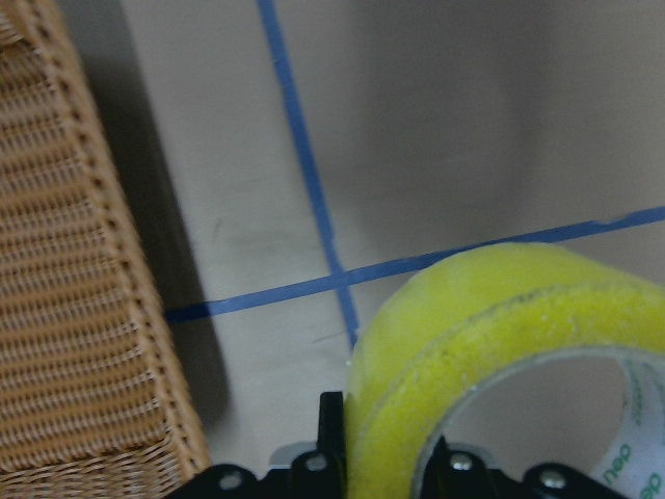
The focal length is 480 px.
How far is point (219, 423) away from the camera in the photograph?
0.328 meters

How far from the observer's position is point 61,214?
28.3 cm

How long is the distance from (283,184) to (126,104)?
0.100 meters

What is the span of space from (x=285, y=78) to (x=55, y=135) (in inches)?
5.29

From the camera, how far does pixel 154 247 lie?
298mm

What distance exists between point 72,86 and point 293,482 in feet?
0.762

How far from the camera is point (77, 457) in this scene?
31.0 centimetres

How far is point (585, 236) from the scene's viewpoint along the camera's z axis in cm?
30.4

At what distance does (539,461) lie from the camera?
0.340 m

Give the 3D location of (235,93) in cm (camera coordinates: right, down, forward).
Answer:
(-5.9, -9.0, 27.7)

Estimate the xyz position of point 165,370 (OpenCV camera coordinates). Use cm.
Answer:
(-9.8, 7.0, 27.6)

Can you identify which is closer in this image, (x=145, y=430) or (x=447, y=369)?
(x=447, y=369)

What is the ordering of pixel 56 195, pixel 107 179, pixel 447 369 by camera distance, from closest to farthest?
pixel 447 369, pixel 107 179, pixel 56 195

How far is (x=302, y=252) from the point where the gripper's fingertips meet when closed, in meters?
0.154

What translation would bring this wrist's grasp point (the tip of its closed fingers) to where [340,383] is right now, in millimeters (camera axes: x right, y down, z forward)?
(-10, 31, 160)

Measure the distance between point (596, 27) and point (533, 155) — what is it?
0.079 metres

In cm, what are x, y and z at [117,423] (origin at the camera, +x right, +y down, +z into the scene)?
(-14.0, 11.2, 30.6)

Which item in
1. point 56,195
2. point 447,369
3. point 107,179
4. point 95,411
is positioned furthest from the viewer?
point 95,411

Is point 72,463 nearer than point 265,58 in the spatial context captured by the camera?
No

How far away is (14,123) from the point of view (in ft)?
0.888

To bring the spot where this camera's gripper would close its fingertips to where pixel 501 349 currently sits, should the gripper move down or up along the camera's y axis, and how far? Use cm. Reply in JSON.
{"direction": "up", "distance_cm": 3.8}

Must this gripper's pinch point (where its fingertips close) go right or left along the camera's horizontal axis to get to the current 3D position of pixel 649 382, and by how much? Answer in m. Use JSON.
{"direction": "right", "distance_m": 0.084}

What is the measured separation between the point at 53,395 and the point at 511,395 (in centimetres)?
29.8

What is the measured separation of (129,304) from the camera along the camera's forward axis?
0.957ft

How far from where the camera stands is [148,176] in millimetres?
286

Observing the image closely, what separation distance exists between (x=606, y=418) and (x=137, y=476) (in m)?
0.317
